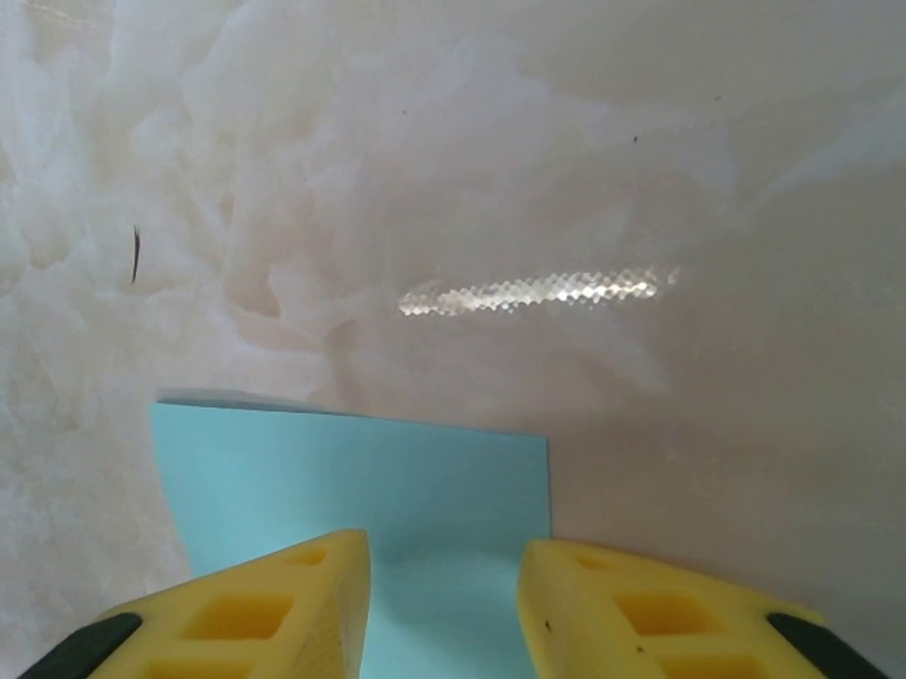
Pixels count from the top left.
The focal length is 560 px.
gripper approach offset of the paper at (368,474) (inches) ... 0.6
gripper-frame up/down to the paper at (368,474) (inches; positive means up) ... 0.2
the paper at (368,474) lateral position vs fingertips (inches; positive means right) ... -0.6
